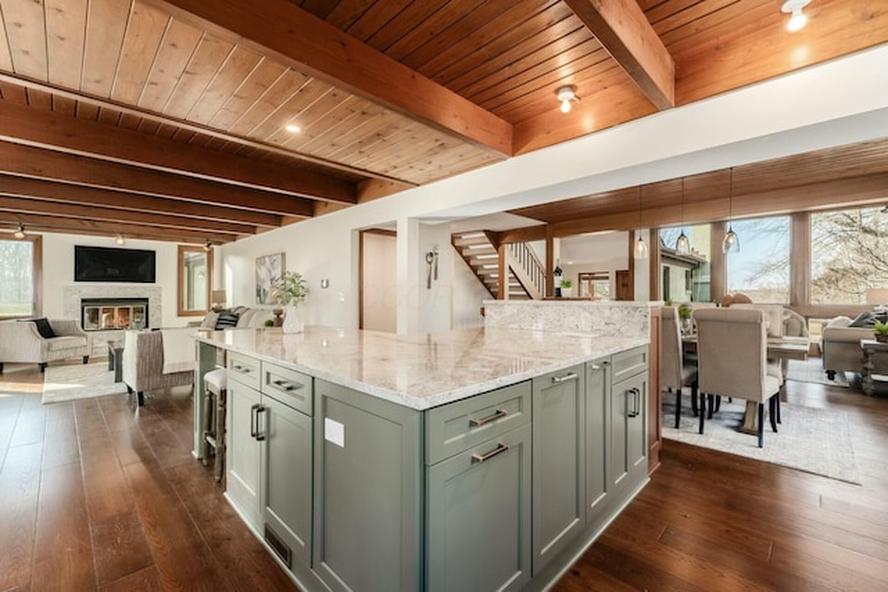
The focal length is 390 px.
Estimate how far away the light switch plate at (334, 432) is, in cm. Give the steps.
Endpoints: (325, 418), (344, 447)
Physical size ~ 12.8 cm
Apparent size = sqrt((344 - 325)**2 + (447 - 418)**2) = 35 px
Distance = focal length * physical size / apparent size = 390 * 12.8 / 35 = 142.6 cm
